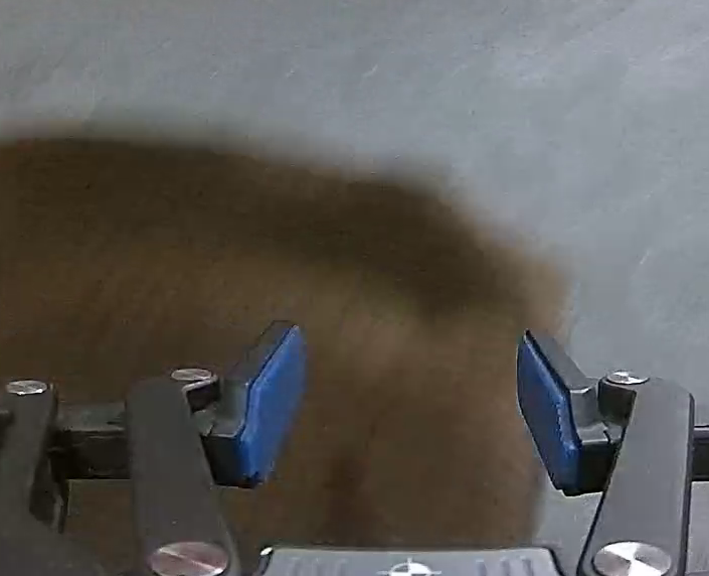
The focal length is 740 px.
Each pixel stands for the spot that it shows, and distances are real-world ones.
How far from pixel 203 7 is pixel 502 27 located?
25.0 cm

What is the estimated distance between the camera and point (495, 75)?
45.7cm

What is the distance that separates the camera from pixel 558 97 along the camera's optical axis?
0.43m

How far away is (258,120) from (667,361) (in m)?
0.29

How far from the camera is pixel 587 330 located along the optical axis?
32.3 cm

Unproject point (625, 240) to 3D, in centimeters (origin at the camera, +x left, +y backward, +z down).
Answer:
(-13.1, -35.3, -2.1)

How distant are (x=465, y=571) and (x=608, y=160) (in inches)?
14.25

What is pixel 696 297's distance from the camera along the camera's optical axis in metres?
0.32

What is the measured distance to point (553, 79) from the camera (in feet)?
1.46

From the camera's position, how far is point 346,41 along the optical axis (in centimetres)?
50.9

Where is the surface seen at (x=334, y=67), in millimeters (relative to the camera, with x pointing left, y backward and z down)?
(14, -490, -145)

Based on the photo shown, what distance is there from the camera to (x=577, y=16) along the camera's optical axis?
0.49 metres

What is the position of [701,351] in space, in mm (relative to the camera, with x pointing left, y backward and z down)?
(-149, -305, 31)

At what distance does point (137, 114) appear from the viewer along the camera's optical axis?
49.4cm

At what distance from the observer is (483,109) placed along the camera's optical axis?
17.15 inches

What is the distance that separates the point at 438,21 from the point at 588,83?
129 millimetres
